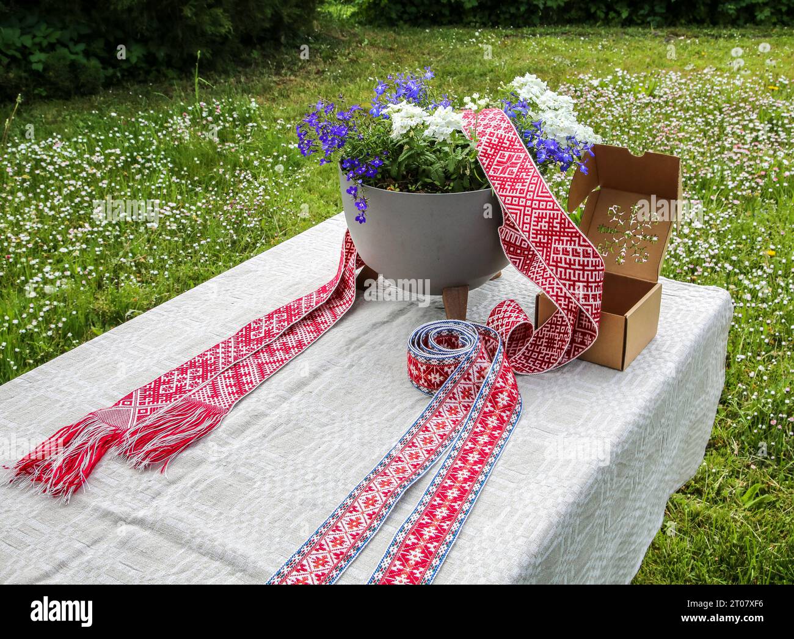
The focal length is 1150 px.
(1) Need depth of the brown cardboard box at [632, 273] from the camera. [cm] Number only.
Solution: 174.6
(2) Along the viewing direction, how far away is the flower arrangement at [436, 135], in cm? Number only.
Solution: 157.9
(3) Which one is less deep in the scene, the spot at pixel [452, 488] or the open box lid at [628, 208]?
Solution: spot at pixel [452, 488]
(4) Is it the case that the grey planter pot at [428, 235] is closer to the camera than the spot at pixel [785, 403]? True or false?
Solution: true
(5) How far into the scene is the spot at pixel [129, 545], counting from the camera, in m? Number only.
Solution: 1.360
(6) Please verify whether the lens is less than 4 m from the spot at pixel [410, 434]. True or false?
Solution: true
